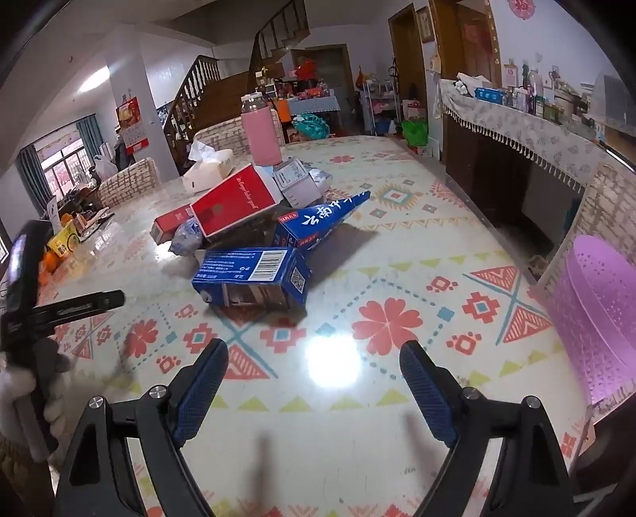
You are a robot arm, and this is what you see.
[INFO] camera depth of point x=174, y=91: 3289 millimeters.
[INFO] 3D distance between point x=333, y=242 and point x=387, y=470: 224 millimeters.
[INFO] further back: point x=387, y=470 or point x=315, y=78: Point x=315, y=78.
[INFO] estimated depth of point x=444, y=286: 195 millimeters.
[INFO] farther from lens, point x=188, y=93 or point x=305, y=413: Point x=188, y=93.
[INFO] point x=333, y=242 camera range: 269 millimeters.
